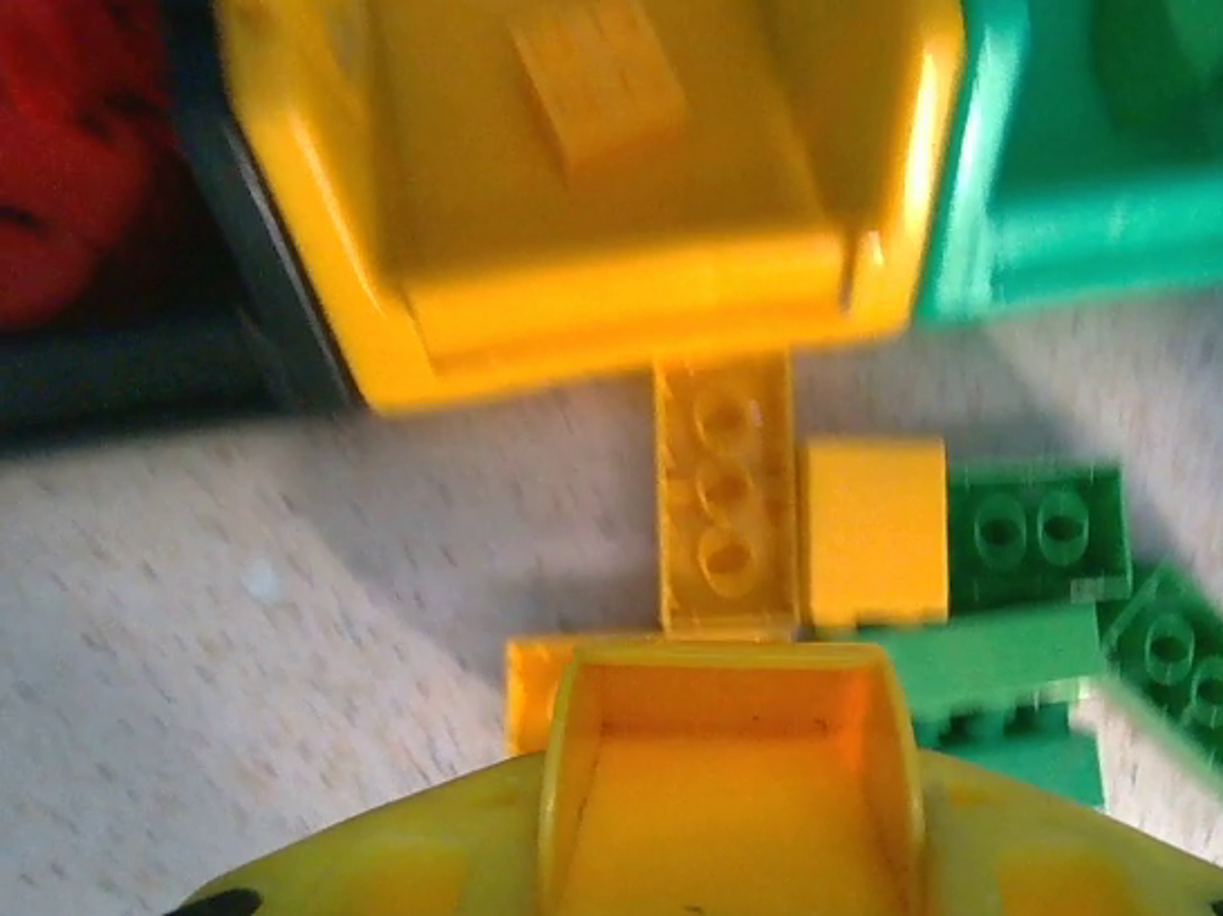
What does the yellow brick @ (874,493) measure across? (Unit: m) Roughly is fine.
0.03 metres, roughly.
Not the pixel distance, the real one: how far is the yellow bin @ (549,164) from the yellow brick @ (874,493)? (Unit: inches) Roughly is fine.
Looks like 4 inches.
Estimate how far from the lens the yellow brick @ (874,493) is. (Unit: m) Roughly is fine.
About 0.19 metres.
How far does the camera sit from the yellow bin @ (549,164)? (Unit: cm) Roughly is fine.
22 centimetres.
